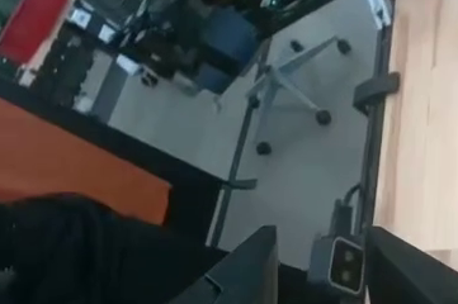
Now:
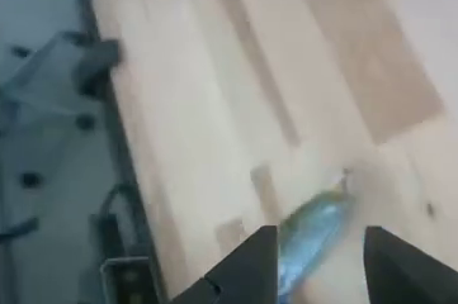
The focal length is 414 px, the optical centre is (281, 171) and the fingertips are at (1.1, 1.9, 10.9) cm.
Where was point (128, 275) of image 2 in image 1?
[347, 255]
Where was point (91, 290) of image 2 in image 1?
[319, 252]
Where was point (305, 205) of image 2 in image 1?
out of view
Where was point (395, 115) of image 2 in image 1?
out of view
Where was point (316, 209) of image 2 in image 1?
out of view
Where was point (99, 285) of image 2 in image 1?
[324, 253]
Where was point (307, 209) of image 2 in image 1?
out of view
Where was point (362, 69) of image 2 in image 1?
out of view
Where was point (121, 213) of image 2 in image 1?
[355, 207]
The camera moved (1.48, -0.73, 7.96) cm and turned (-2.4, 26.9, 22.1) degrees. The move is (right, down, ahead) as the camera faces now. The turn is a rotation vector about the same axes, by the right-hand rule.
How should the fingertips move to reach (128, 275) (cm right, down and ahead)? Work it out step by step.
Same point in image 1: (347, 255)
Lens distortion: small
Corrected for the turn = (347, 255) rotated by (2.4, -26.9, -22.1) degrees = (178, 245)
Shift in x = 178 − 128 = 50 px
Pixels from centre = 178 − 281 = -103 px
Depth = (focal length × move right − pixels from centre × move ahead) ÷ shift = (414 × 1.48 − (-103) × 7.96) ÷ 50 = (612.72 − (-819.88)) ÷ 50 = 1432.6 ÷ 50 = 28.7 cm
Right of the camera = (x − centre x) × depth ÷ focal length = (128 − 281) × 28.7 ÷ 414 = -10.6 cm
Down from the camera = (y − centre y) × depth ÷ focal length = (275 − 171) × 28.7 ÷ 414 = 7.2 cm
Offset = (right, down, depth) − fingertips = (-10.6, 7.2, 28.7) − (1.1, 1.9, 10.9) = (-11.7, 5.3, 17.8) cm
Between the fingers? no
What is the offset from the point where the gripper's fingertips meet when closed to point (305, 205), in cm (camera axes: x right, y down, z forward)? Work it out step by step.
Same point in image 1: out of view, so can't triangulate
Estimated depth ≈ 26.3 cm
Right of the camera = (x − centre x) × depth ÷ focal length = (305 − 281) × 26.3 ÷ 414 = 1.5 cm
Down from the camera = (y − centre y) × depth ÷ focal length = (205 − 171) × 26.3 ÷ 414 = 2.2 cm
Offset = (right, down, depth) − fingertips = (1.5, 2.2, 26.3) − (1.1, 1.9, 10.9) = (0.4, 0.3, 15.4) cm
Between the fingers? no
